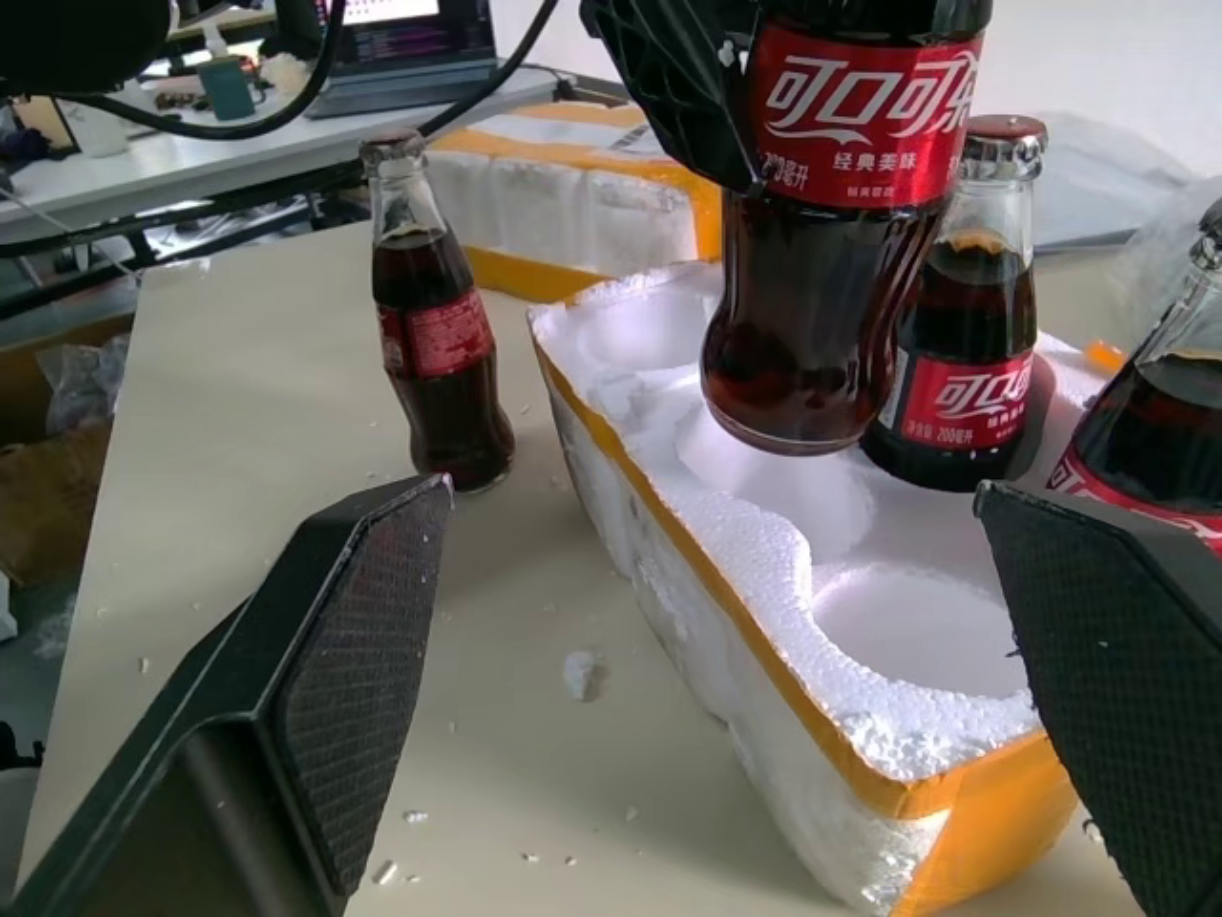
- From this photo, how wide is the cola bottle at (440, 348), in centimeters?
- 4.7 cm.
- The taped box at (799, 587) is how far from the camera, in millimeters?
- 203 mm.
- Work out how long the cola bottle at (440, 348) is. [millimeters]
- 166 mm.
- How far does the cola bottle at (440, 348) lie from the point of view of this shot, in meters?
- 0.346 m.
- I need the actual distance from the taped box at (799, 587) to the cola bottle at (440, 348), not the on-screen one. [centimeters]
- 21.0 cm.
